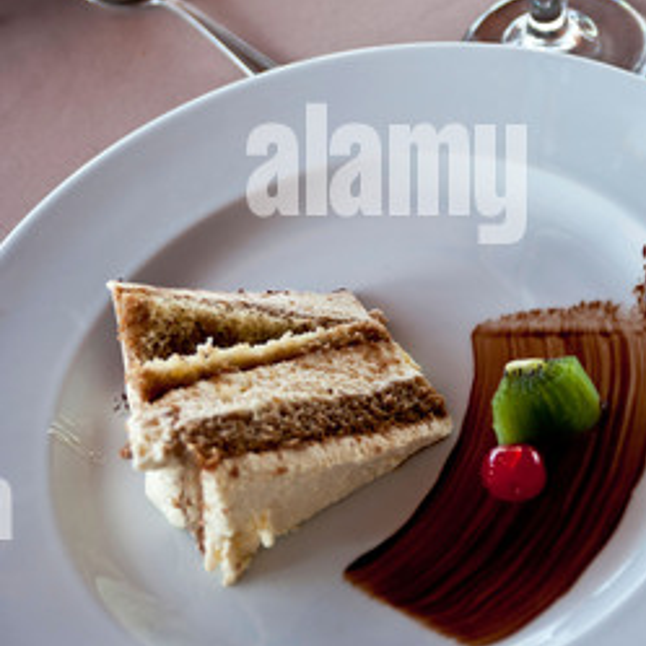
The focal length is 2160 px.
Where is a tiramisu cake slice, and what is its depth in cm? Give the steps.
Pixel: (263, 408)
Endpoints: (128, 403), (447, 413)
Span in pixels = sqrt((447 - 128)^2 + (413 - 403)^2) = 319 px
True span ≈ 10.6 cm
Depth = focal length * true span / span in pixels = 2160 * 10.6 / 319 = 71.8 cm
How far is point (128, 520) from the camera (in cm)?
71.3
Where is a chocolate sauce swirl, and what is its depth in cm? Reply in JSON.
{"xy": [579, 499], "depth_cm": 68.4}
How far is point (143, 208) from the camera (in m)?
0.78
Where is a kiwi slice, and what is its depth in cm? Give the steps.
Pixel: (543, 403)
Endpoints: (494, 416), (595, 387)
Span in pixels = sqrt((595 - 494)^2 + (416 - 387)^2) = 105 px
True span ≈ 3.4 cm
Depth = focal length * true span / span in pixels = 2160 * 3.4 / 105 = 69.9 cm
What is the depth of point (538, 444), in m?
0.69
